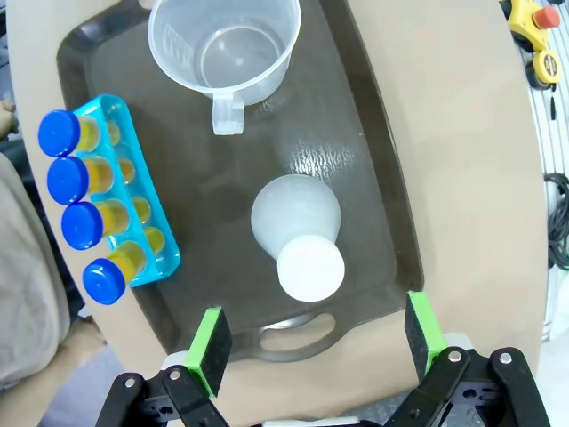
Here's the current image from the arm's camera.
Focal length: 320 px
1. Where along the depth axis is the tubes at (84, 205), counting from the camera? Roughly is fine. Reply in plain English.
The tubes at (84, 205) lies at roughly 8 inches from the camera.
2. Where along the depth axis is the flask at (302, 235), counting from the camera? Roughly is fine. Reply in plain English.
The flask at (302, 235) lies at roughly 7 inches from the camera.
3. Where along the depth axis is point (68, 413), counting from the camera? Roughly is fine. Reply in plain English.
Point (68, 413) lies at roughly 59 inches from the camera.
